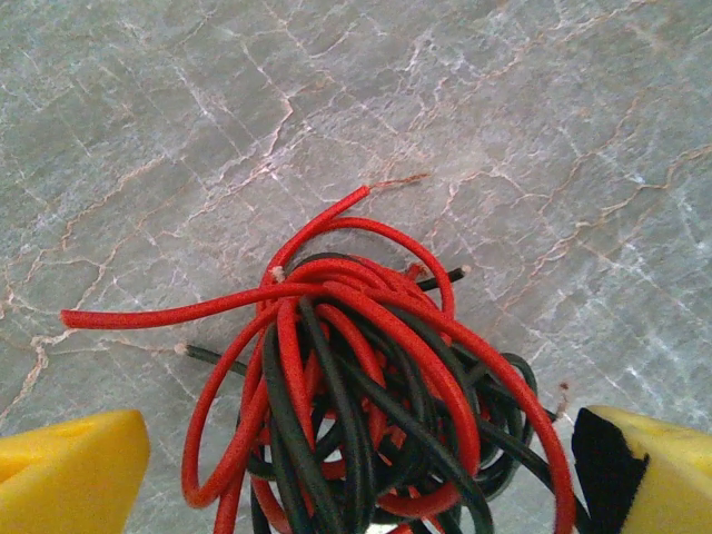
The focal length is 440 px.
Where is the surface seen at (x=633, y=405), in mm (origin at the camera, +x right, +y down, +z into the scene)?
(94, 46, 143)

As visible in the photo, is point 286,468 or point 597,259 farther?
point 597,259

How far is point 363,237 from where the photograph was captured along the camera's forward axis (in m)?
0.14

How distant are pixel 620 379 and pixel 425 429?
3.84 inches

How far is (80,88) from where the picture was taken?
0.13m

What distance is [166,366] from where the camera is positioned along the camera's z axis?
13.3 cm

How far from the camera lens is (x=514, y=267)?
141 mm

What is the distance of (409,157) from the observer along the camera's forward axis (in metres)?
0.14

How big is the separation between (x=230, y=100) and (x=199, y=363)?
8.2 centimetres

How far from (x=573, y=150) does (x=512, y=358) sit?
71mm

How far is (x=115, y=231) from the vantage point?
13.3 centimetres

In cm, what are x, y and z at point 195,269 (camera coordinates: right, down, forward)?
(-4.8, 0.1, 13.4)

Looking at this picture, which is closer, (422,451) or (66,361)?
(422,451)

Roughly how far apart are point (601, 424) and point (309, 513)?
0.06m

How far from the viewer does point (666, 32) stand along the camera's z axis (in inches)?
5.74

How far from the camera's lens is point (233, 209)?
13.5cm

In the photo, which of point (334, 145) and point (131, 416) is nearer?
point (131, 416)
